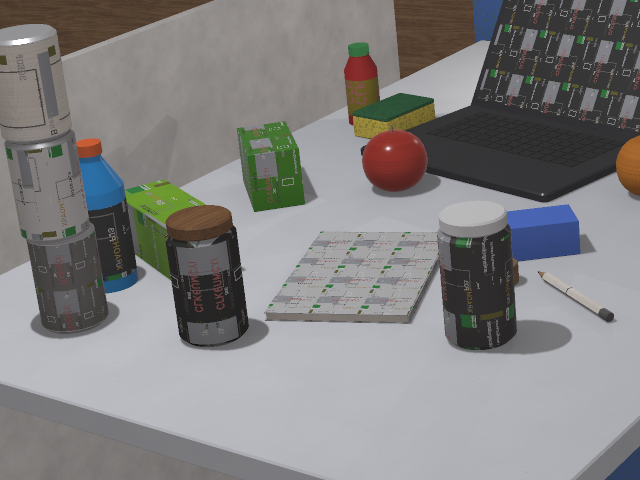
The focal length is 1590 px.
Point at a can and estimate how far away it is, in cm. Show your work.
Position in the image: (48, 189)
Opposite edges: (40, 142), (57, 241)
Apparent size = sqrt((57 - 40)^2 + (241 - 142)^2) = 100 px
True size: about 10.8 cm
Depth = focal length * true size / apparent size = 1590 * 10.8 / 100 = 171.7 cm
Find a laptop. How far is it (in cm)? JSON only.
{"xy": [545, 100], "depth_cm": 222.8}
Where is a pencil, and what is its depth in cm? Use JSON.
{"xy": [577, 296], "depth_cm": 166.7}
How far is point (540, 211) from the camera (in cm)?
181.7
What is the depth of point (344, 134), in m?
2.293
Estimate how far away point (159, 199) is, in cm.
190.6
